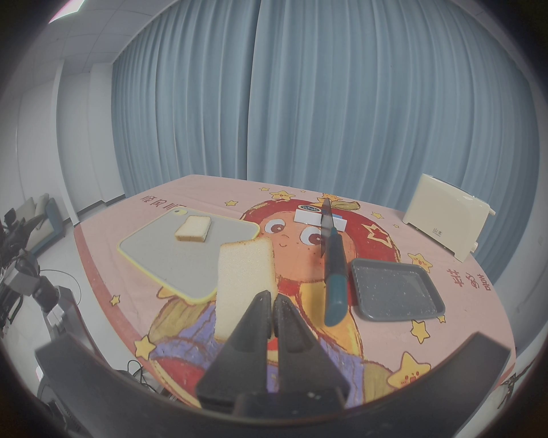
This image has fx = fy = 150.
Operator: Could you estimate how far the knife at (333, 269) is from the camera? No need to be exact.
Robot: The camera is separated from the knife at (333, 269) by 14 cm.
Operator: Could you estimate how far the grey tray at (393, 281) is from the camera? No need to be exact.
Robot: The camera is separated from the grey tray at (393, 281) by 18 cm.
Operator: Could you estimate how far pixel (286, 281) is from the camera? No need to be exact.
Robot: The camera is separated from pixel (286, 281) by 19 cm.
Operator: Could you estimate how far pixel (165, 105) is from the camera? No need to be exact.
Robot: The camera is separated from pixel (165, 105) by 106 cm.
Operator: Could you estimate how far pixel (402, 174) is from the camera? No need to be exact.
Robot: The camera is separated from pixel (402, 174) by 75 cm.
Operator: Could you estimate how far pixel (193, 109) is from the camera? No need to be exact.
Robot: The camera is separated from pixel (193, 109) by 102 cm.
